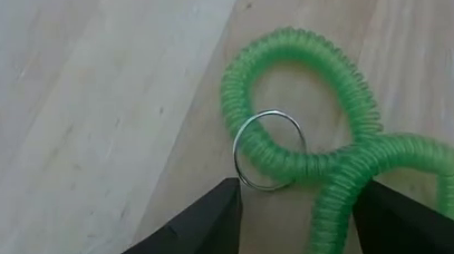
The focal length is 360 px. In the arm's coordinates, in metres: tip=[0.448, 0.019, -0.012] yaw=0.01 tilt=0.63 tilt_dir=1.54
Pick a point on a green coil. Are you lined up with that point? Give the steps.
Green coil: at (329, 246)
Spot straight below the gripper: (292, 190)
Gap right in the picture ≈ 0.008 m
Gap up in the picture ≈ -0.016 m
Picture right, in the arm's axes = (cos(yaw), sin(yaw)) = (cos(0.01), sin(0.01)) = (1.000, 0.010)
Picture up, in the arm's axes = (-sin(yaw), cos(yaw)) = (-0.010, 1.000)
Move = gap right × picture right + gap up × picture up = 0.008 × (1.000, 0.010) + (-0.016) × (-0.010, 1.000) = (0.008, -0.016) m
New position = tip + move = (0.448, 0.019) + (0.008, -0.016) = (0.456, 0.003) m
Distance to move = √(0.008² + (-0.016)²) = 0.018 m
Lined up (within 0.02 m)? 0.018 < 0.02, so yes
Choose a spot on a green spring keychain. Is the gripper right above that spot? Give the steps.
Green spring keychain: at (347, 164)
Spot straight below the gripper: (292, 190)
Gap right in the picture ≈ 0.013 m
Gap up in the picture ≈ 0.006 m
Picture right, in the arm's axes = (cos(yaw), sin(yaw)) = (cos(0.01), sin(0.01)) = (1.000, 0.010)
Picture up, in the arm's axes = (-sin(yaw), cos(yaw)) = (-0.010, 1.000)
Move = gap right × picture right + gap up × picture up = 0.013 × (1.000, 0.010) + 0.006 × (-0.010, 1.000) = (0.013, 0.006) m
New position = tip + move = (0.448, 0.019) + (0.013, 0.006) = (0.461, 0.025) m
Distance to move = √(0.013² + 0.006²) = 0.014 m
Lined up (within 0.02 m)? 0.014 < 0.02, so yes
